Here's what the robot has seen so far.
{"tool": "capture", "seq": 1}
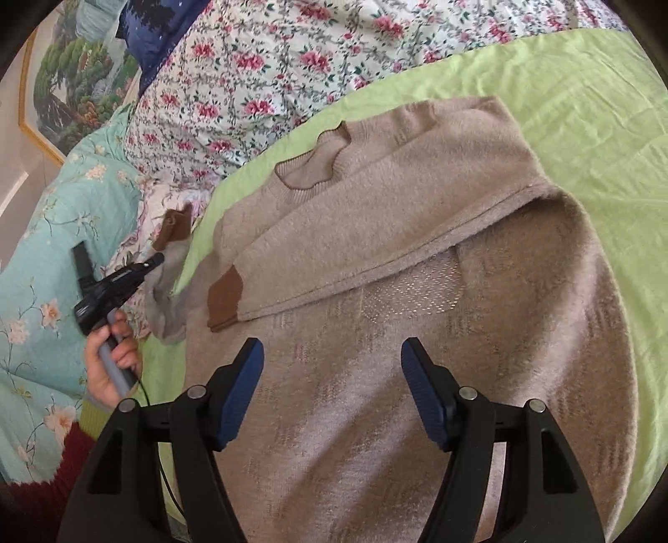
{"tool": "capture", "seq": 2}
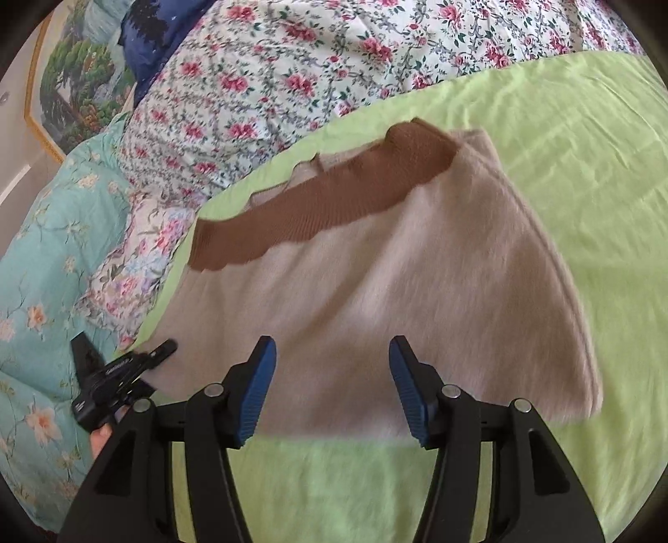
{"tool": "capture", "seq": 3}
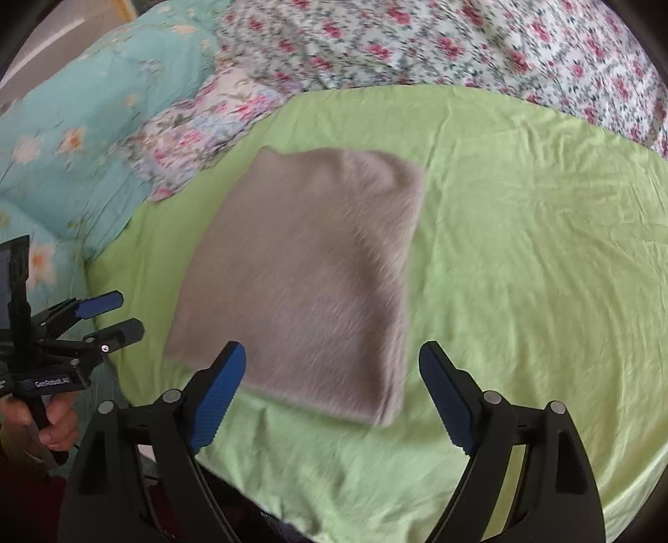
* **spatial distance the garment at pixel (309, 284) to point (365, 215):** 8 centimetres.
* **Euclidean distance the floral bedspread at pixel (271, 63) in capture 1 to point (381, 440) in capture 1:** 53 centimetres.
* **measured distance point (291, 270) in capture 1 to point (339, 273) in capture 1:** 6 centimetres.
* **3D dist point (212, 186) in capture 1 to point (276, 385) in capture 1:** 58 centimetres.
